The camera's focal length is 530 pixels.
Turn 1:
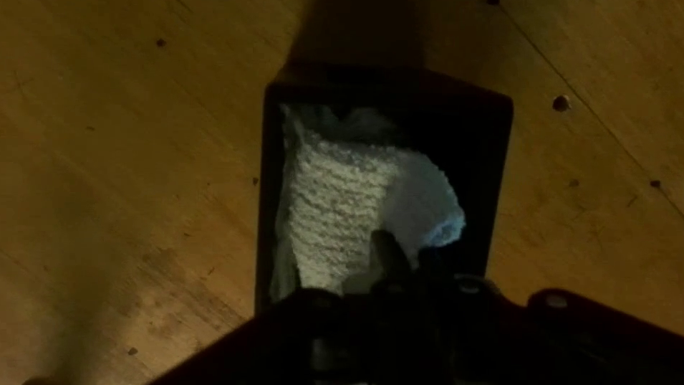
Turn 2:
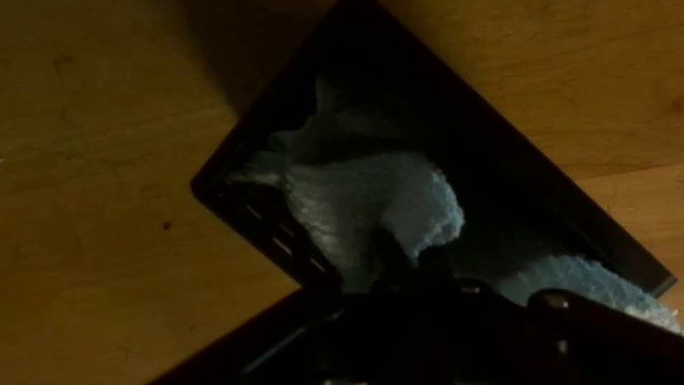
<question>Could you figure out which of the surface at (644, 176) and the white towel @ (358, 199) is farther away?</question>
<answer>surface at (644, 176)</answer>
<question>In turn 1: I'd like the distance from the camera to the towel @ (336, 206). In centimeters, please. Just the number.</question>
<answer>18.1</answer>
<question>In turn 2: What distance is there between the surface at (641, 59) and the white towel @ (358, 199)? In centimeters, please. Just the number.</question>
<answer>19.7</answer>
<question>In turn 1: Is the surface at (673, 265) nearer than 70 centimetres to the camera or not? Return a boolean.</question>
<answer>True</answer>
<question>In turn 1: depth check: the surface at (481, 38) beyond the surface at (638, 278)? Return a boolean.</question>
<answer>False</answer>
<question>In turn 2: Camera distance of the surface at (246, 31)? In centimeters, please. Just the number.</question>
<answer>27.2</answer>
